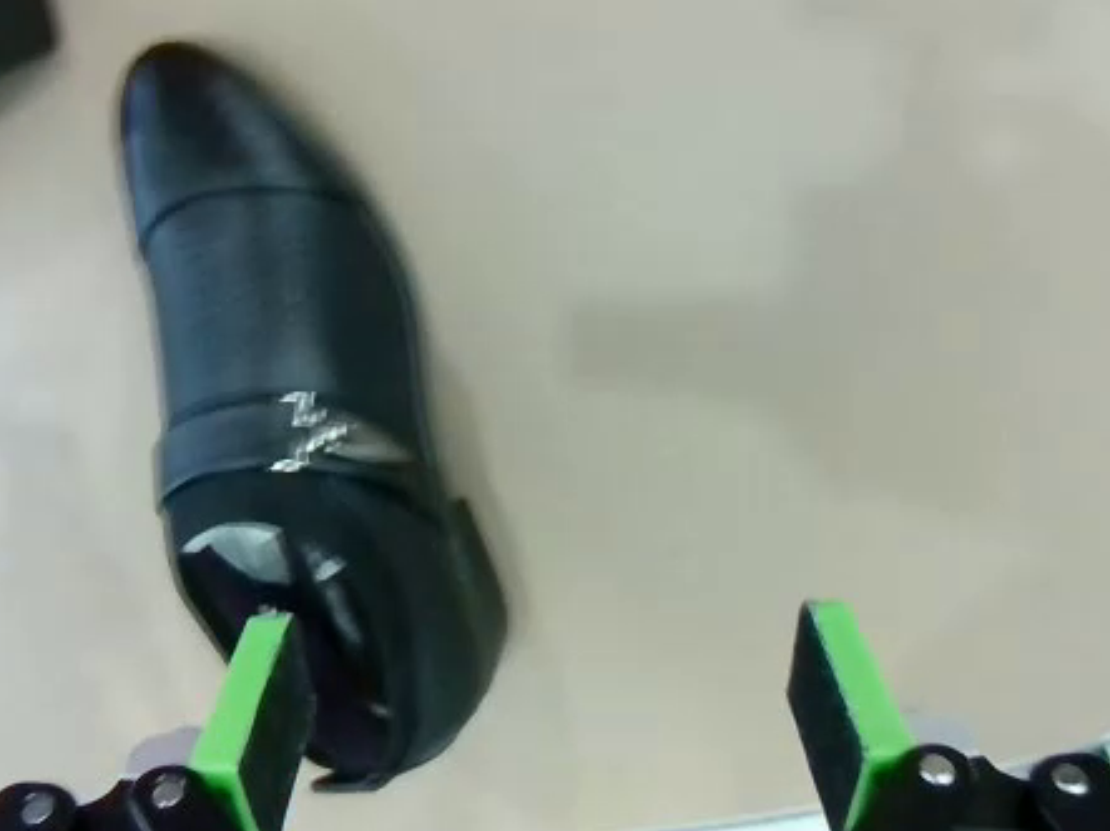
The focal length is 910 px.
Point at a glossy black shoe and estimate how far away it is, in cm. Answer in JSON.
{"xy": [305, 503], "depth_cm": 26.7}
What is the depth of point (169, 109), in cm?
30.0
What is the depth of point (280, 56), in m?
0.320
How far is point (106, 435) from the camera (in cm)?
38.9
